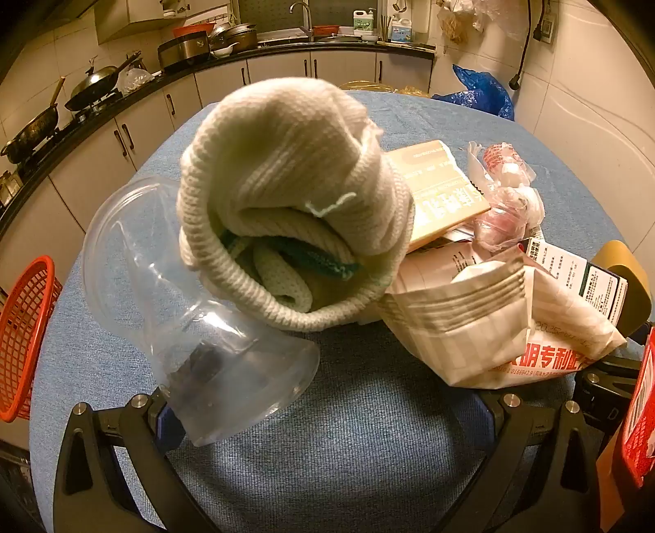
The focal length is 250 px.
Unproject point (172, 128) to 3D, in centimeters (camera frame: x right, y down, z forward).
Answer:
(-81.5, -76.9, 99.6)

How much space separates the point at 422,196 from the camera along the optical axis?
73 mm

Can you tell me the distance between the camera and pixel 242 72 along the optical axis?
105.5 cm

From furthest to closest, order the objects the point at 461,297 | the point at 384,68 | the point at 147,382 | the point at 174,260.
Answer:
the point at 384,68, the point at 174,260, the point at 147,382, the point at 461,297

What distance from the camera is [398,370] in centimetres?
9.0

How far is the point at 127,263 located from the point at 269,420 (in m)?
0.128

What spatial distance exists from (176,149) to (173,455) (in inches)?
11.31

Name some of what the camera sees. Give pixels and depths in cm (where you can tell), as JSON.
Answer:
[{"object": "clear plastic cup", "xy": [196, 328]}, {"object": "red mesh basket", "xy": [24, 340]}, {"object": "crumpled paper bag", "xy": [483, 335], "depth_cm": 5.9}, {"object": "rolled knitted cream cloth", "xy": [295, 197]}, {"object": "blue tablecloth", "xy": [348, 451], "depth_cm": 7.1}]

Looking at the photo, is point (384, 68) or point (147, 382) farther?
point (384, 68)

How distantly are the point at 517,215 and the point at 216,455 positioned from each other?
155mm

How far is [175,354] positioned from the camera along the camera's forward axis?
0.296 ft

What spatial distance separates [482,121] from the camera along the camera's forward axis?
33.8cm

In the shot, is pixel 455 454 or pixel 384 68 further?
pixel 384 68

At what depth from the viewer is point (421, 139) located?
0.770 feet

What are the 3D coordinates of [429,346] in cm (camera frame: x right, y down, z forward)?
(3.0, 2.1, 6.6)

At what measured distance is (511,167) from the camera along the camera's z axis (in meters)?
0.099

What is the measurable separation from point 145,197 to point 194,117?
24.6cm

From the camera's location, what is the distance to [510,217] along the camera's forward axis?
0.085 meters
